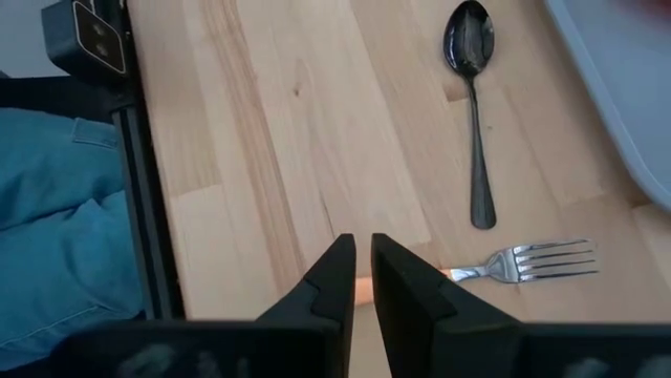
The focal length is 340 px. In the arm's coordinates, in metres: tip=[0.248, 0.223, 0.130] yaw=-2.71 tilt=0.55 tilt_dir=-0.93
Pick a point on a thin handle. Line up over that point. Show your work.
Thin handle: pixel (483, 213)
Going straight down, the gripper lands at: (374, 250)
Gap right in the picture ≈ 0.078 m
Gap up in the picture ≈ 0.027 m
Picture right, in the arm's axes = (cos(yaw), sin(yaw)) = (cos(-2.71), sin(-2.71)) = (-0.908, -0.418)
Picture up, in the arm's axes = (-sin(yaw), cos(yaw)) = (0.418, -0.908)
Move = gap right × picture right + gap up × picture up = 0.078 × (-0.908, -0.418) + 0.027 × (0.418, -0.908) = (-0.060, -0.057) m
Target = tip + move = (0.248, 0.223) + (-0.060, -0.057) = (0.188, 0.166) m
Distance to move = √((-0.060)² + (-0.057)²) = 0.083 m
Lined up to begin with (within 0.02 m)? 0.083 ≥ 0.02, so no
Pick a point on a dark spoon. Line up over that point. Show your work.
Dark spoon: pixel (469, 32)
Going straight down, the gripper lands at: (374, 250)
Gap right in the picture ≈ 0.076 m
Gap up in the picture ≈ 0.168 m
Picture right, in the arm's axes = (cos(yaw), sin(yaw)) = (cos(-2.71), sin(-2.71)) = (-0.908, -0.418)
Picture up, in the arm's axes = (-sin(yaw), cos(yaw)) = (0.418, -0.908)
Move = gap right × picture right + gap up × picture up = 0.076 × (-0.908, -0.418) + 0.168 × (0.418, -0.908) = (0.001, -0.184) m
Target = tip + move = (0.248, 0.223) + (0.001, -0.184) = (0.249, 0.039) m
Distance to move = √(0.001² + (-0.184)²) = 0.184 m
Lined up to begin with (within 0.02 m)? 0.184 ≥ 0.02, so no
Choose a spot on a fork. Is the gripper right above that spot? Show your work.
Fork: pixel (516, 267)
Going straight down, the gripper lands at: (374, 250)
Gap right in the picture ≈ 0.098 m
Gap up in the picture ≈ -0.011 m
Picture right, in the arm's axes = (cos(yaw), sin(yaw)) = (cos(-2.71), sin(-2.71)) = (-0.908, -0.418)
Picture up, in the arm's axes = (-sin(yaw), cos(yaw)) = (0.418, -0.908)
Move = gap right × picture right + gap up × picture up = 0.098 × (-0.908, -0.418) + (-0.011) × (0.418, -0.908) = (-0.094, -0.031) m
Target = tip + move = (0.248, 0.223) + (-0.094, -0.031) = (0.154, 0.192) m
Distance to move = √((-0.094)² + (-0.031)²) = 0.099 m
Lined up (within 0.02 m)? 0.099 ≥ 0.02, so no
